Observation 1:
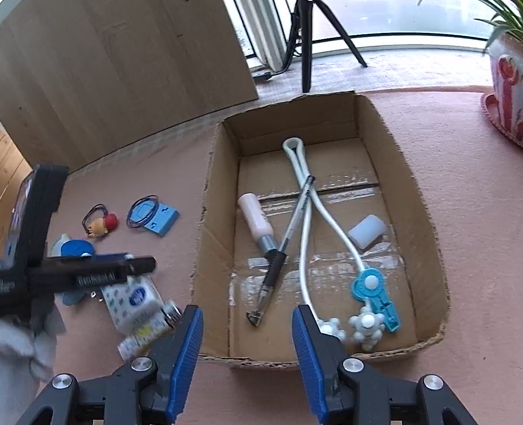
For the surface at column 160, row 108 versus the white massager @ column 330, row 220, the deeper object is the surface at column 160, row 108.
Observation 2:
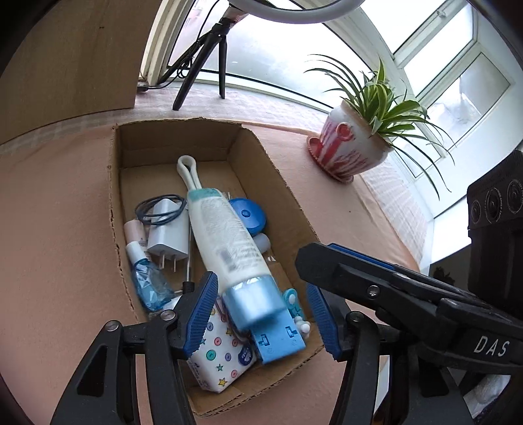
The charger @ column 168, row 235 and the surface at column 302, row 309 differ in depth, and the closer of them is the charger @ column 168, row 235.
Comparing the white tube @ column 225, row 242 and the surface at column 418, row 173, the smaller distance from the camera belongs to the white tube @ column 225, row 242.
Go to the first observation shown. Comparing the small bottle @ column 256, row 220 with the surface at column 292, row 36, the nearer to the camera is the small bottle @ column 256, row 220.
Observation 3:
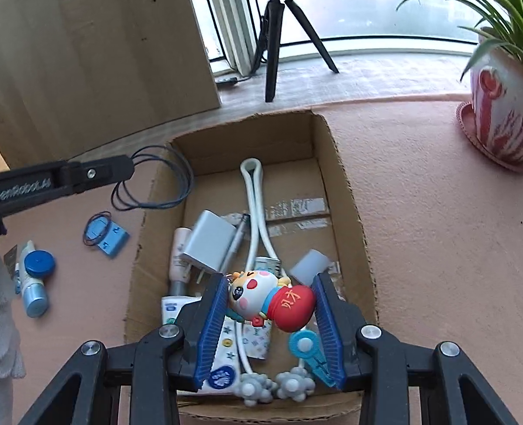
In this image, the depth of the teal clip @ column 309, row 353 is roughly 164 mm.
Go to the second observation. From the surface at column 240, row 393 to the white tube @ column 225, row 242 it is 116 mm.
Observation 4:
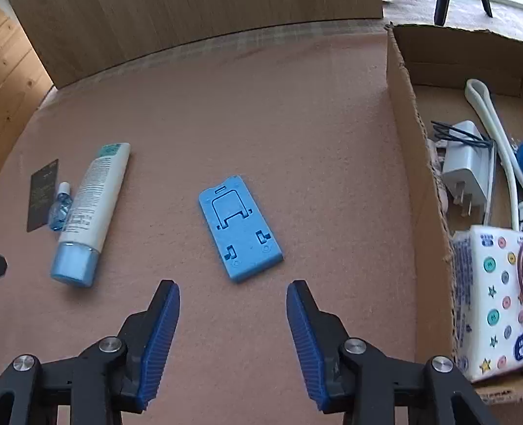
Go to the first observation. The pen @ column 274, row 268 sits 226 mm from the camera.
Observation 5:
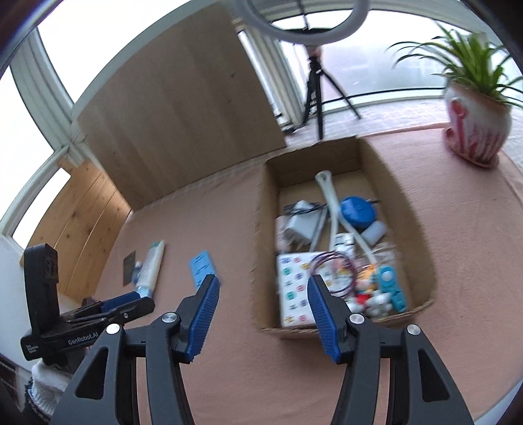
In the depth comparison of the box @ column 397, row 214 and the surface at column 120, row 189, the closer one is the box @ column 397, row 214.
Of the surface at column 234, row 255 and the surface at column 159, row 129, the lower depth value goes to the surface at column 234, row 255.
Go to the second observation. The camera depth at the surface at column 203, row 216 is 169 mm.
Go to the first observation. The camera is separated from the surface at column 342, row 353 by 82 mm.
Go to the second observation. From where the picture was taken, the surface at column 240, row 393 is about 98 mm away.
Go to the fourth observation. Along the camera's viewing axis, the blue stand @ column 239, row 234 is 203 mm out.
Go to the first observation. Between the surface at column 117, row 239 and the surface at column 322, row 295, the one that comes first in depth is the surface at column 322, row 295.
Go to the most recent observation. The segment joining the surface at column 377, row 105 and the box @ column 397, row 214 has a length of 449 mm.
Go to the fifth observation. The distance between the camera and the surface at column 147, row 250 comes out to 418 mm.
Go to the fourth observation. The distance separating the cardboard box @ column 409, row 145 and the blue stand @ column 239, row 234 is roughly 131 mm.
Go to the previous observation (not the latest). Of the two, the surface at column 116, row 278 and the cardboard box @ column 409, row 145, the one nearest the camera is the cardboard box @ column 409, row 145.
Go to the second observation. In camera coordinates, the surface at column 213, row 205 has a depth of 177 mm.
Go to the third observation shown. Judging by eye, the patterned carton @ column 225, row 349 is 173 mm from the camera.
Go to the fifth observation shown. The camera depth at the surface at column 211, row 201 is 426 mm.
